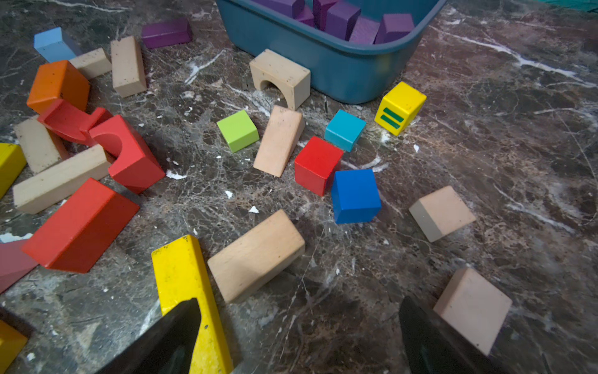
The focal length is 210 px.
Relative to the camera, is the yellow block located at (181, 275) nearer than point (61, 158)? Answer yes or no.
Yes.
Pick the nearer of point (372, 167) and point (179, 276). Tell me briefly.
Point (179, 276) is the nearer one.
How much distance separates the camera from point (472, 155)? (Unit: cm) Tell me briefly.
The depth is 19.9 cm.
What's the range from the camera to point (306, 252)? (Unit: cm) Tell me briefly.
16.6 cm, roughly.
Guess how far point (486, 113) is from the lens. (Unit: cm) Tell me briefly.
I'd say 22.0 cm.
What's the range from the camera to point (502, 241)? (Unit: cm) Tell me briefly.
Around 16.4 cm.
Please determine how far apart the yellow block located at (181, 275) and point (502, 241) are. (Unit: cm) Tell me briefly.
24.4 cm or so.
